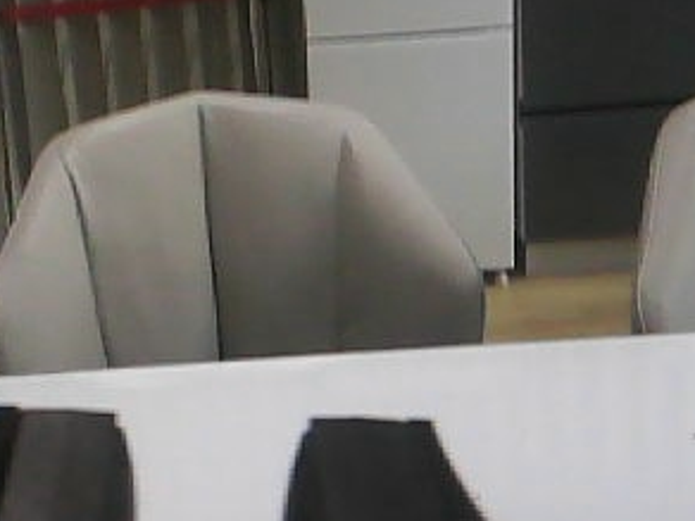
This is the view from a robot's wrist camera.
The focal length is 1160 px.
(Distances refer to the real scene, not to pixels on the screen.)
distance from the spot at (293, 303) to the spot at (341, 484) is roughly 109.9 centimetres
distance from the spot at (215, 419) to the spot at (191, 284) is roughly 38.5 centimetres
distance from the spot at (603, 438) to the spot at (551, 503) is roughly 9.6 centimetres
Relative to the camera, the spot at (551, 503) is deeper than the spot at (341, 484) by 60.3 centimetres.
Along the camera's viewing axis, the spot at (293, 303) is 120.2 centimetres out.
Comparing the spot at (227, 134) and the spot at (603, 438), the smaller distance from the camera belongs to the spot at (603, 438).
Seen from the camera, the spot at (215, 419) lies at a depth of 83.8 centimetres.
The spot at (191, 284) lies at roughly 120.6 centimetres from the camera.
